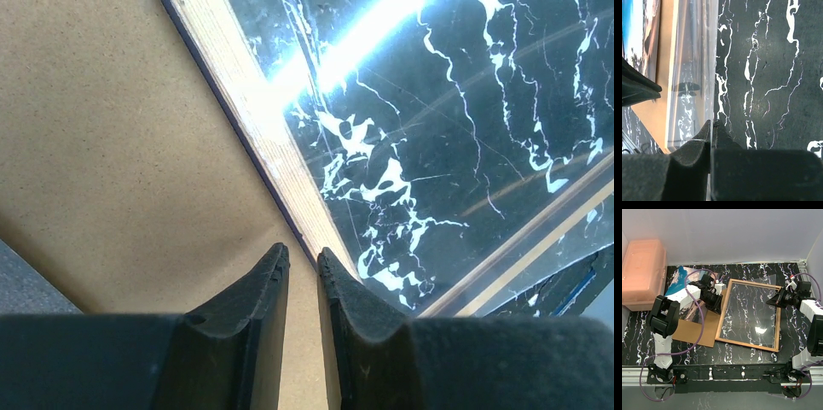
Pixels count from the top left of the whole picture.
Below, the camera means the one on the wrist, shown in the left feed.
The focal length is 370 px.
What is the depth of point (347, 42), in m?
0.16
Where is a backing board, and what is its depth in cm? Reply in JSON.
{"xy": [81, 127], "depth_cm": 12.1}
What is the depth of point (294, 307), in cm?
20.0
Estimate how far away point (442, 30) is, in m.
0.18
